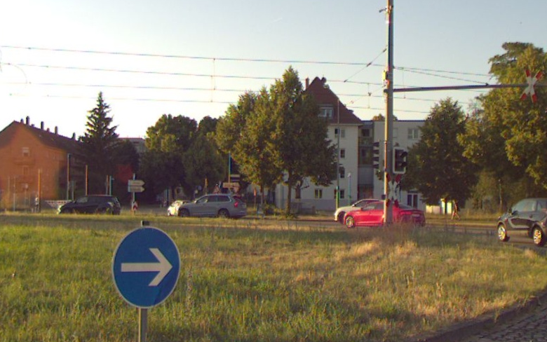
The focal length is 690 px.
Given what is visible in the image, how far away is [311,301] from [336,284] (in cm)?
121

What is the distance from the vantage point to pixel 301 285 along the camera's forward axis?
28.9ft

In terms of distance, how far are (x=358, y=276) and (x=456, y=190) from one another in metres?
53.1

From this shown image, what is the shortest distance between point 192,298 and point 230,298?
1.36 feet

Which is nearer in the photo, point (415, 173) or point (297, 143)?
point (297, 143)

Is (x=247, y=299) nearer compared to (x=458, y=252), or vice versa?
(x=247, y=299)

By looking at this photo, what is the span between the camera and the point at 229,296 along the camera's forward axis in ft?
24.6

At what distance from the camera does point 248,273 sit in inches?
365

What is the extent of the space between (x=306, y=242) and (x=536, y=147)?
33731 mm

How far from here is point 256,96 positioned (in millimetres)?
59057

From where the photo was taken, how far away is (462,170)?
60868mm

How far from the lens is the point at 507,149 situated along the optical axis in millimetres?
45725

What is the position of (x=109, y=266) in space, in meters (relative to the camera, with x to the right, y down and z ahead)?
(-1.21, 0.68, 4.99)

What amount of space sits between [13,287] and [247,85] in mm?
64702

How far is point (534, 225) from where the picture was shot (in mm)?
23894

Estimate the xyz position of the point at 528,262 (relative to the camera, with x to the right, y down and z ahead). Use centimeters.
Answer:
(453, 157, 1266)

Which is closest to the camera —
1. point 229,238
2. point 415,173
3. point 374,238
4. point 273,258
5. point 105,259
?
point 105,259

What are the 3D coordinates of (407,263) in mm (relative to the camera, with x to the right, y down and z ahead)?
(2342, 1571, 12424)

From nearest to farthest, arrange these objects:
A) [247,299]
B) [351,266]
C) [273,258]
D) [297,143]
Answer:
1. [247,299]
2. [351,266]
3. [273,258]
4. [297,143]

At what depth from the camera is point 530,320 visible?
7.75m

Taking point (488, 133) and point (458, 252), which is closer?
point (458, 252)

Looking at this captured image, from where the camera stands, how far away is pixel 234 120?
68744 mm

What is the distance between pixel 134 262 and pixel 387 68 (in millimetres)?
22712
